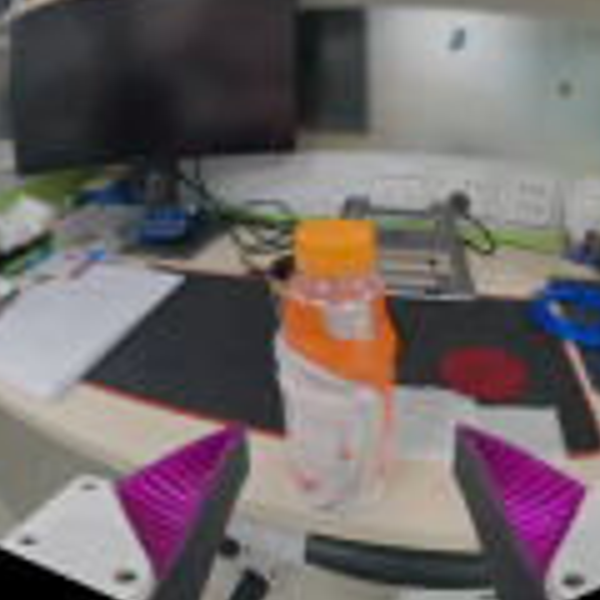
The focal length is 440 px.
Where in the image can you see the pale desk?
[172, 427]

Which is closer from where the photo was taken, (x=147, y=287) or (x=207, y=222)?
(x=147, y=287)

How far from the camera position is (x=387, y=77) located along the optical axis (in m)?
0.668

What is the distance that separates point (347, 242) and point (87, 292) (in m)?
0.498

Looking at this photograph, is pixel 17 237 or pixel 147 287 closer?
pixel 147 287

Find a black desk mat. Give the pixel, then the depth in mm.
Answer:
(572, 392), 352 mm

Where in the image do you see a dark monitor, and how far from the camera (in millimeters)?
(162, 62), 627 millimeters

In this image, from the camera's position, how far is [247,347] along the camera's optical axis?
1.527 feet

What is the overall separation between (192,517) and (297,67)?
0.698 meters

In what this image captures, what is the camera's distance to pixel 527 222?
0.668m

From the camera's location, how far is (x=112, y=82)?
638mm

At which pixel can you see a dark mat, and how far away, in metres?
[192, 352], 0.456 metres

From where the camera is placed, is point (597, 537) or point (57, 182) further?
point (57, 182)

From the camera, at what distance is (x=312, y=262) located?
7.75 inches

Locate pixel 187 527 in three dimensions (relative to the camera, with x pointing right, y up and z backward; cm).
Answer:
(-2.8, -5.4, -9.1)

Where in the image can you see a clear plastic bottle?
(337,392)

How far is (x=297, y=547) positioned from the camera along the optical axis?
321mm

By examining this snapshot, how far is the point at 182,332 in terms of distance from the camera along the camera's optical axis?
1.624ft

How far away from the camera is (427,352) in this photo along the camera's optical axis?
0.439 m

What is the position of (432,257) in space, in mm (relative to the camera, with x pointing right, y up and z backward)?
(201, 63, -643)

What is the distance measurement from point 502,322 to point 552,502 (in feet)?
1.411

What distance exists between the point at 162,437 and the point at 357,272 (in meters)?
0.247
